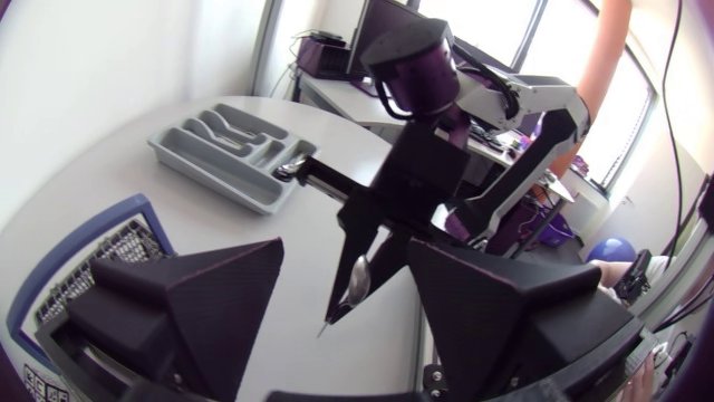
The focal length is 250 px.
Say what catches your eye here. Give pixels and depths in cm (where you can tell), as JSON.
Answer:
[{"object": "spoon", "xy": [357, 278], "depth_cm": 13.8}, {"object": "grey drawer tray", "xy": [223, 151]}]

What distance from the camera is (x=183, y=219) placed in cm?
39.5

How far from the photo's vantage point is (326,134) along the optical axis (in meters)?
0.809

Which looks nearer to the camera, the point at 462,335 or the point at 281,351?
the point at 462,335

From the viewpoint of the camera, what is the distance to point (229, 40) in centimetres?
89.7

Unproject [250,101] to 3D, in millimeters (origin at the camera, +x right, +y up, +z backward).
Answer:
(-357, 302, -860)

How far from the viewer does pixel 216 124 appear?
618 mm

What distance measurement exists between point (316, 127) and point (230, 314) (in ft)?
2.628

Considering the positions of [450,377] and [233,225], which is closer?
[450,377]

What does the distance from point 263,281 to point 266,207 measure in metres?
0.377

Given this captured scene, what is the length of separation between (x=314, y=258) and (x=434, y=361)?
10.52 inches

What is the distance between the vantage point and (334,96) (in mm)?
1147

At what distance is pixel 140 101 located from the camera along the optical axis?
577 millimetres

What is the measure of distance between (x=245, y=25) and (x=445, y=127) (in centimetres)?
116.1

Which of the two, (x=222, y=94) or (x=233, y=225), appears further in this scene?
(x=222, y=94)

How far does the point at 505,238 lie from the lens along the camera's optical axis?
1.523 metres

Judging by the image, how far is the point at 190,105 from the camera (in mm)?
721

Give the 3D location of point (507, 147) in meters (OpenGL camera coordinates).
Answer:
(1.094, 0.233, -1.466)
